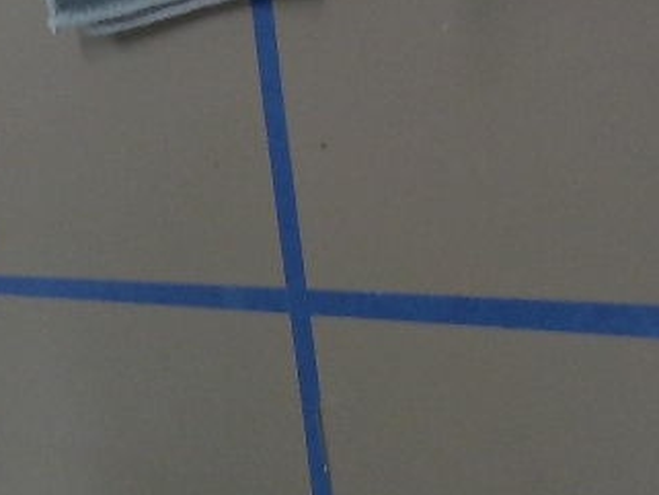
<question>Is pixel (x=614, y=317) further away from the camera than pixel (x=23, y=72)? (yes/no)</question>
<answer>no</answer>
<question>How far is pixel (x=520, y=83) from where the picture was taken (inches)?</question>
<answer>about 11 inches</answer>
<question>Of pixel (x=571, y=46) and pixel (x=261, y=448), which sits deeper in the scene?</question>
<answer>pixel (x=261, y=448)</answer>
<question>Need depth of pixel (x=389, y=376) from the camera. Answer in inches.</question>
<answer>about 13 inches</answer>
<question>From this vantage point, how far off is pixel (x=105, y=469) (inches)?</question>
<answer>about 18 inches</answer>
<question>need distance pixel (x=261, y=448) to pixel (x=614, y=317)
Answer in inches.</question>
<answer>about 6 inches</answer>
